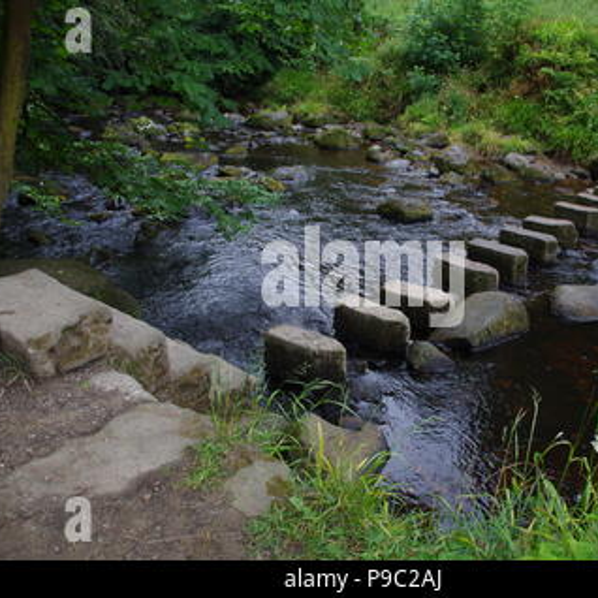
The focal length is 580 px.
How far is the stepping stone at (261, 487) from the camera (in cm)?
238.5
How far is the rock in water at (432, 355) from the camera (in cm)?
469.9
